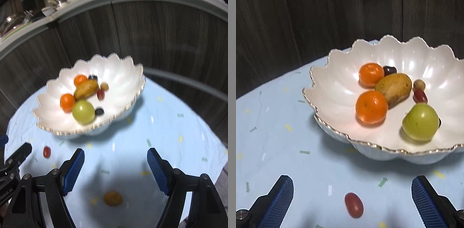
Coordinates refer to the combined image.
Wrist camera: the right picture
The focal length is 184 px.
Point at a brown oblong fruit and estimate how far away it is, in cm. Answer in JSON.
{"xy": [394, 89], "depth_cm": 26.9}
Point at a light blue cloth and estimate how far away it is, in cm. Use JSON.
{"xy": [250, 135], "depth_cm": 28.2}
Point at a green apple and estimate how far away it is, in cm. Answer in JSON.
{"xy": [420, 121], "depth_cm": 20.7}
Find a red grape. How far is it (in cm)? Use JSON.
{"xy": [354, 204], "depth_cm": 18.5}
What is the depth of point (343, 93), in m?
0.309
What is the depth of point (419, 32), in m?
0.437
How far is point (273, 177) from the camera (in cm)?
22.6
